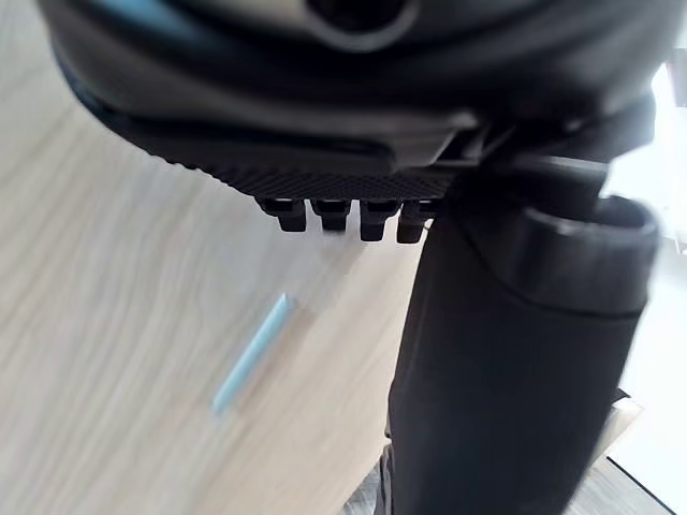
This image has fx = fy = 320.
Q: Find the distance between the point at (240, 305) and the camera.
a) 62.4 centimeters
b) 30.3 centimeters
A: b)
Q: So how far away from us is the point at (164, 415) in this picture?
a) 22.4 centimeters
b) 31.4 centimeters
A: b)
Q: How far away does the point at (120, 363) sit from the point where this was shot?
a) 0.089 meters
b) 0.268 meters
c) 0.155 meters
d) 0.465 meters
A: b)
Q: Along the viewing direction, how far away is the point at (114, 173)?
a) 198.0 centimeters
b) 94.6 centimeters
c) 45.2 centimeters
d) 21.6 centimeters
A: d)
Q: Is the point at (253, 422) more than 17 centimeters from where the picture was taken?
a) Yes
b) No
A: a)
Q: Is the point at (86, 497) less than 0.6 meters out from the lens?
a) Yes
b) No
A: a)
